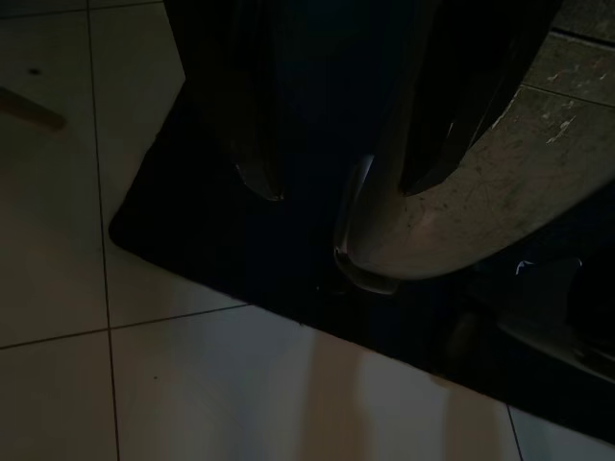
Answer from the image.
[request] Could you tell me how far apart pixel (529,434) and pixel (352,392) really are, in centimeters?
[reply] 27.9 centimeters
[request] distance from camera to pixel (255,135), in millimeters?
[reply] 76 millimeters
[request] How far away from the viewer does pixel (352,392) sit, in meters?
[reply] 0.568 meters
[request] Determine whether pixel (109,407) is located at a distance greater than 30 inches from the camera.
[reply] No
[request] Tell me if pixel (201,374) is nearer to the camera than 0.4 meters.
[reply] No
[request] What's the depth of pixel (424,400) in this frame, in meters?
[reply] 0.561 meters
